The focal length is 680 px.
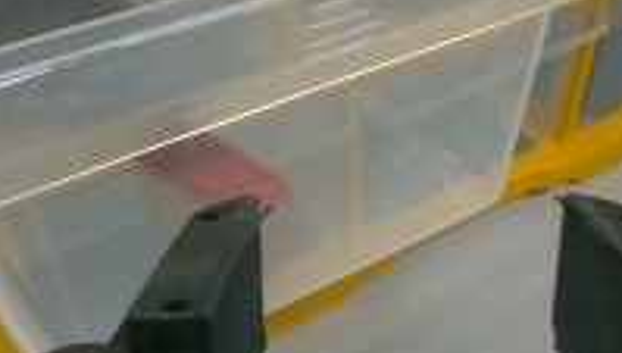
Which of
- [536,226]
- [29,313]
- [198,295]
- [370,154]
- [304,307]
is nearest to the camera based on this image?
[198,295]

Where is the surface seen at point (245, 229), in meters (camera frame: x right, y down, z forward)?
(-0.009, 0.007, 0.095)

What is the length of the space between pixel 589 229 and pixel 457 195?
0.07 metres

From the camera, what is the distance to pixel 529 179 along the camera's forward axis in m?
0.32

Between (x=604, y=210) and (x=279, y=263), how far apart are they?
7.1cm

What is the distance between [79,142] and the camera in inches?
3.48

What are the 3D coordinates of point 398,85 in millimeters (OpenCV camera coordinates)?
(17, -17, 128)

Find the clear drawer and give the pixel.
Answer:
[210, 60]

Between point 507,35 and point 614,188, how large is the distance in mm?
239

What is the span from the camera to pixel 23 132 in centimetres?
8.5

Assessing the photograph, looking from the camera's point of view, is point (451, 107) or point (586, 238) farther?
point (451, 107)

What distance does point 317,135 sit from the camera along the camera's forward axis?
12.8cm

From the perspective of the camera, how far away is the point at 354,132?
132mm

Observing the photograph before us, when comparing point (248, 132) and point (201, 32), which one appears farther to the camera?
point (248, 132)

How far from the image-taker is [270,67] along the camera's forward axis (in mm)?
94

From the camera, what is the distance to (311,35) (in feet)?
0.31

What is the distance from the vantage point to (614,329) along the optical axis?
0.09 meters

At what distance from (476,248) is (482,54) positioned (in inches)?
7.65
